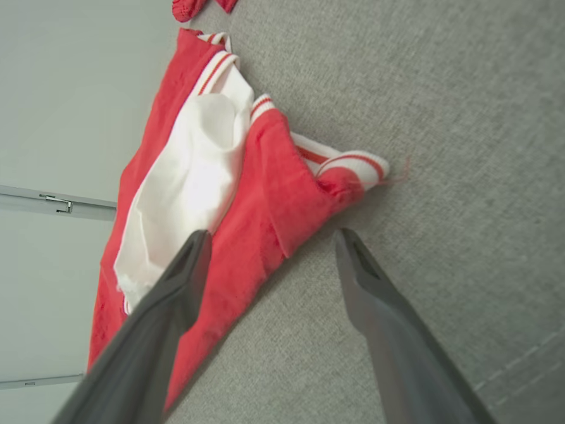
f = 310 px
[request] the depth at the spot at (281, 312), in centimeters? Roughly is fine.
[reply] 14
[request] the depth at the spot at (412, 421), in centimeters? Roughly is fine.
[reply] 6
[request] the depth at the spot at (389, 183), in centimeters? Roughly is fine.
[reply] 11
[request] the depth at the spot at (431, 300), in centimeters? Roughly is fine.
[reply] 10
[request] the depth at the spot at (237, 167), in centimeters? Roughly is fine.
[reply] 12
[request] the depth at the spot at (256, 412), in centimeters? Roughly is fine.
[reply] 16
